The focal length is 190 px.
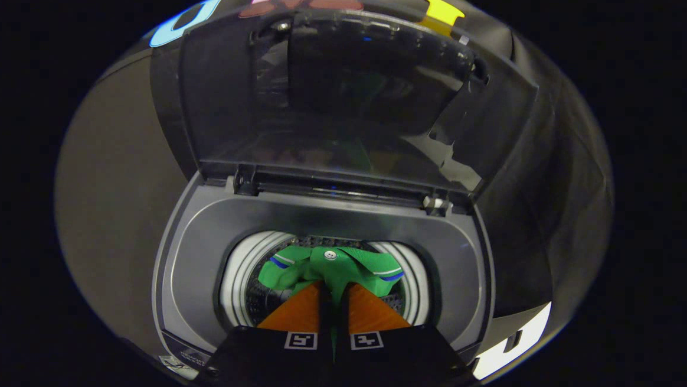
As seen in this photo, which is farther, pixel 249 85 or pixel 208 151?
pixel 208 151

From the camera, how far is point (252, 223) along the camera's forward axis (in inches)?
9.00

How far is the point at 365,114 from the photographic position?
0.166 metres

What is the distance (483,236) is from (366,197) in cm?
17.3

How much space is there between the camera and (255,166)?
202 millimetres

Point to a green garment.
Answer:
(361, 267)

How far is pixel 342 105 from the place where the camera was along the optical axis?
0.158 m

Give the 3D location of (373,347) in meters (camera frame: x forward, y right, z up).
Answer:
(0.052, 0.013, -0.069)

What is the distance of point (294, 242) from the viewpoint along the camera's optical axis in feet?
0.787

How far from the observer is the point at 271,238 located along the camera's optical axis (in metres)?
0.239

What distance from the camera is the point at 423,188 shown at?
0.227 metres

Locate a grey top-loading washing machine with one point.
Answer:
(190, 261)

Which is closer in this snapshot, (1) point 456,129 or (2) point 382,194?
(1) point 456,129

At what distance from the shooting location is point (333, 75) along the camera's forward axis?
13.4 centimetres

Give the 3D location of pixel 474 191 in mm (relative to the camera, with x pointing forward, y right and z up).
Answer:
(231, 187, 6)

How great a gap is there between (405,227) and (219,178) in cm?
24.9

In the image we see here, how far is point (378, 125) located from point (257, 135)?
120mm

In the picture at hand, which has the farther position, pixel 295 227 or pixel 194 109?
pixel 295 227

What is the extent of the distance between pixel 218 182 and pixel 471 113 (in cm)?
30.4
